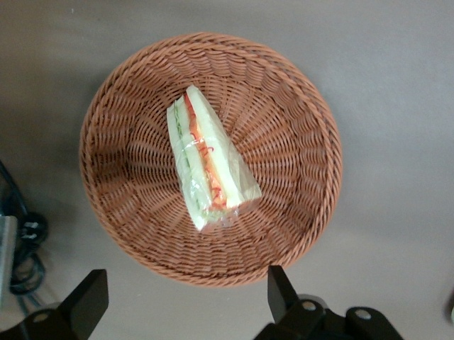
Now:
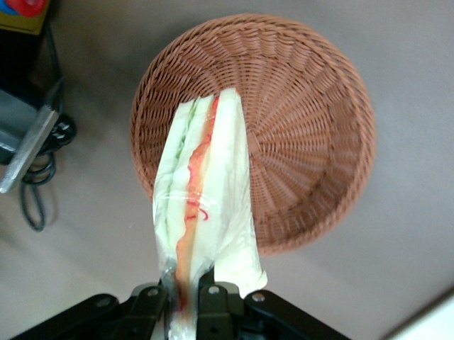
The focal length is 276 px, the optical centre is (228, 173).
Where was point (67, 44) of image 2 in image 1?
[4, 146]
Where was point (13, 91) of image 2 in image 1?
out of view
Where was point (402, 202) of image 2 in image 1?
[393, 158]
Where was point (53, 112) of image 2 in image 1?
[9, 217]
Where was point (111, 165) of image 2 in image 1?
[94, 242]
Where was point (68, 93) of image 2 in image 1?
[25, 190]
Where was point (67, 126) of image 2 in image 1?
[35, 223]
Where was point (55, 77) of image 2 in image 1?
[7, 181]
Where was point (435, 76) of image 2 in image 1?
[362, 24]
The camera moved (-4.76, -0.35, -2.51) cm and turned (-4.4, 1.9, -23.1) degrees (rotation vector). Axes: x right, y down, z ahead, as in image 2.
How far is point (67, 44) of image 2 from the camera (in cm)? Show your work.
Match in image 1: (4, 146)
Lens distortion: small
Corrected for the turn = (4, 146) rotated by (4.4, -1.9, 23.1) degrees = (18, 31)
Disparity in x = 18 - 67 = -49 px
Pixels from centre = 18 - 228 = -210 px
Depth = (focal length × move right - pixels from centre × move ahead) / disparity = (276 × (-4.76) - (-210) × (-2.51)) / (-49) = (-1313.76 - 527.1) / (-49) = -1840.86 / (-49) = 37.6 cm
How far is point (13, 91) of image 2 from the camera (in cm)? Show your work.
Match in image 1: out of view, so can't triangulate
Estimated depth ≈ 34.3 cm
